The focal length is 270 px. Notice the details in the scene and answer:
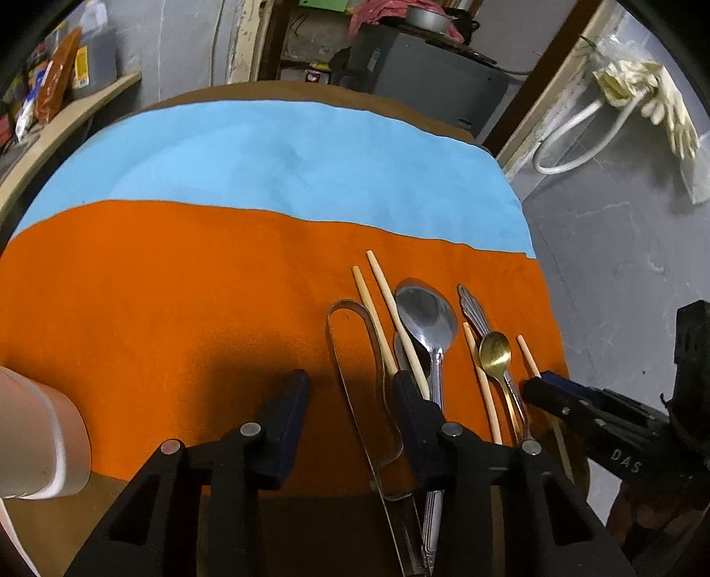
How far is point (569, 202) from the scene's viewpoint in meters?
0.52

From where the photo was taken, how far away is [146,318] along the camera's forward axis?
10.6cm

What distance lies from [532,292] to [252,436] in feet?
0.78

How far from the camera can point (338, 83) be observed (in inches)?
40.88

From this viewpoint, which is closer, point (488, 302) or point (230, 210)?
point (230, 210)

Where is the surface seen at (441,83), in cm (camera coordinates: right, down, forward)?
(31.3, -77.4, 65.8)

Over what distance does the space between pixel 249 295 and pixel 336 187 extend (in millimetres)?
100

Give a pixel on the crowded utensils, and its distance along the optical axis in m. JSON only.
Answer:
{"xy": [425, 336], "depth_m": 0.140}

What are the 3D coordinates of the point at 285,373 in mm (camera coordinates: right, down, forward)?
(-29, 29, 119)

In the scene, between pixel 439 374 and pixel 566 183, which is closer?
pixel 439 374

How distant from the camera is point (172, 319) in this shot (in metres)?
0.11

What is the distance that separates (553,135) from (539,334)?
508mm

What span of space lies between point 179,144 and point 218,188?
0.214 feet

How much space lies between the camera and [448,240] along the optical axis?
0.19 metres

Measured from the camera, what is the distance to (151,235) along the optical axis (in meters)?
0.12

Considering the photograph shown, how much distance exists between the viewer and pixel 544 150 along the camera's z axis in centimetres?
41.0

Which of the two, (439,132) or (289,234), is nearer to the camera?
(289,234)

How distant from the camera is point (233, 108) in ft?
0.59
